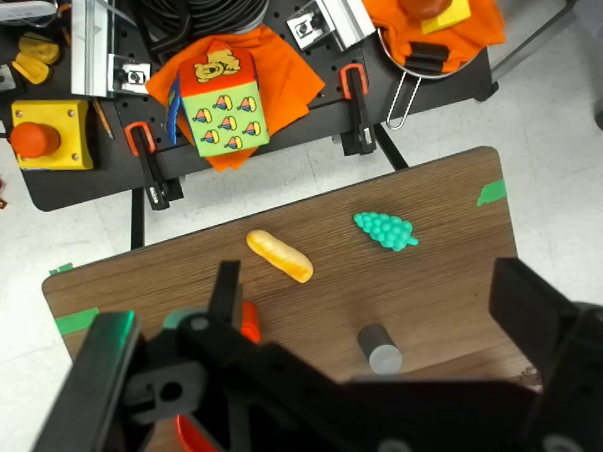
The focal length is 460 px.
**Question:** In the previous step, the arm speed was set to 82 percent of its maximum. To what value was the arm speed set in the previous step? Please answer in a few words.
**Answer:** 82 percent of maximum

**Question:** Is the spot at pixel (460, 199) or is the spot at pixel (252, 345) the farther one from the camera?
**Answer:** the spot at pixel (460, 199)

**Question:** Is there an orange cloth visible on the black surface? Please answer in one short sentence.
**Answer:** Yes, an orange cloth is visible on the black surface.

**Question:** As seen in the photo, which lies farther from the camera: the spot at pixel (230, 265) or the spot at pixel (217, 106)?
**Answer:** the spot at pixel (217, 106)

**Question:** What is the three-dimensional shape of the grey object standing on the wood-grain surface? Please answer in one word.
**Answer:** Cylinder

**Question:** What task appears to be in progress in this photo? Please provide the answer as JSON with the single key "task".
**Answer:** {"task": "tabletop object manipulation with a gripper"}

**Question:** Guess how far the table at (437, 283) is from the lens. Report lengths in inches.
**Answer:** about 25.3 inches

**Question:** What distance is there between the spot at pixel (217, 106) and the table at (437, 283) in inches?
**Answer:** about 14.8 inches

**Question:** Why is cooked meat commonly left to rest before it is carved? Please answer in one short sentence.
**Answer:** Resting helps the meat retain its juices when it is carved.

